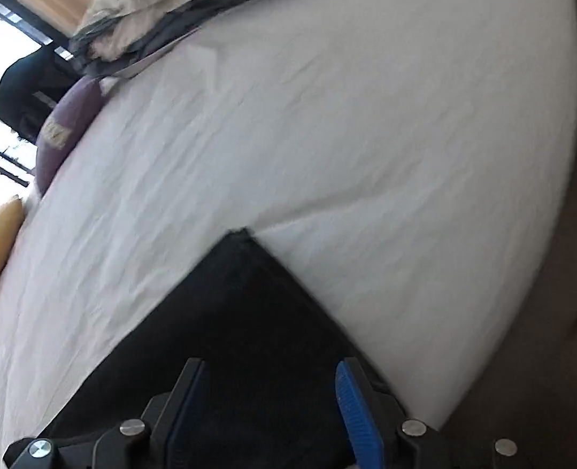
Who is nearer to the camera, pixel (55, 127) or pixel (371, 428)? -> pixel (371, 428)
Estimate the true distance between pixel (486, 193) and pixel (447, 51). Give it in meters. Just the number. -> 0.159
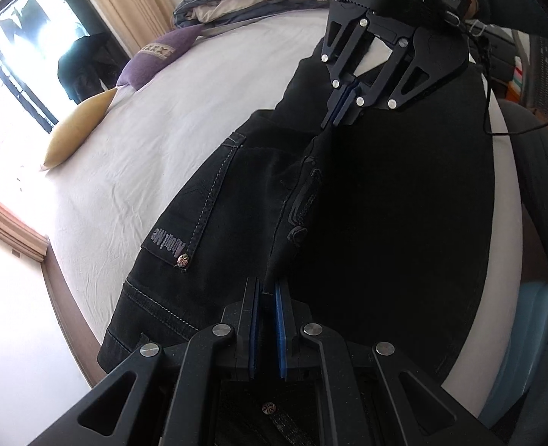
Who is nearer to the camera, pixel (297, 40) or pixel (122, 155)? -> pixel (122, 155)
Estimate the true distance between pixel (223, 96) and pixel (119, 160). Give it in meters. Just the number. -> 0.274
